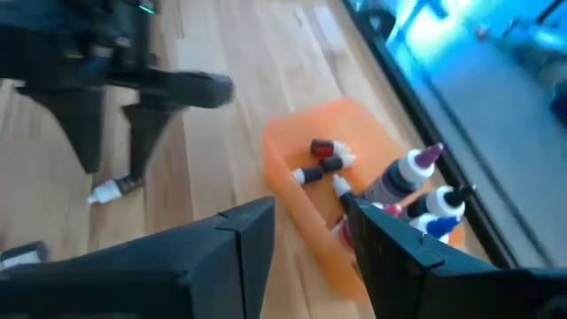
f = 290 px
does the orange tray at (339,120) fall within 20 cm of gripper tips No
